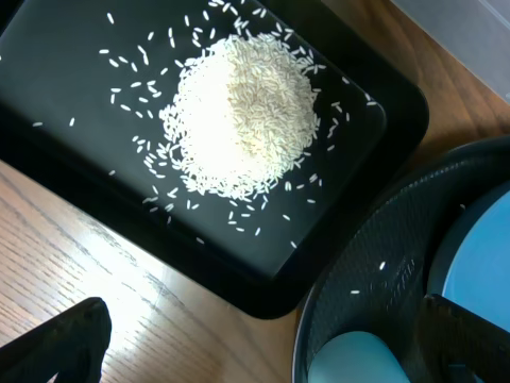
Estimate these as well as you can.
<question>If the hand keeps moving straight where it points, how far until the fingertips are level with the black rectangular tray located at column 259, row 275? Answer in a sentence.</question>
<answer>The forward distance from the fingertips along the approach axis to the black rectangular tray located at column 259, row 275 is 14.1 centimeters.</answer>
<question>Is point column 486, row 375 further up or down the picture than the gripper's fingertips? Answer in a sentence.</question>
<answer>Point column 486, row 375 is further down in the picture.</answer>
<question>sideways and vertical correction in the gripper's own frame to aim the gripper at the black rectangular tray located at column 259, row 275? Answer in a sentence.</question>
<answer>The alignment correction needed for the black rectangular tray located at column 259, row 275 in gripper coordinates is 0.3 centimeters left and 10.2 centimeters down.</answer>
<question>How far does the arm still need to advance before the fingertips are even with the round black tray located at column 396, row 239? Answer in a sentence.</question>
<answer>Moving straight along its axis, the tool tip reaches the level of the round black tray located at column 396, row 239 after 16.1 centimeters.</answer>
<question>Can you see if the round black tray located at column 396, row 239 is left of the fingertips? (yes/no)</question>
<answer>No</answer>
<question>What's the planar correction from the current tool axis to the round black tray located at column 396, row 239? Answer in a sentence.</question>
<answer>The alignment correction needed for the round black tray located at column 396, row 239 in the end effector's frame is 10.7 centimeters right and 8.4 centimeters down.</answer>
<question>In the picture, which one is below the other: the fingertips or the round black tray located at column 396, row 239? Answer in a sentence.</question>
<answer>In the picture, the fingertips are below the round black tray located at column 396, row 239.</answer>
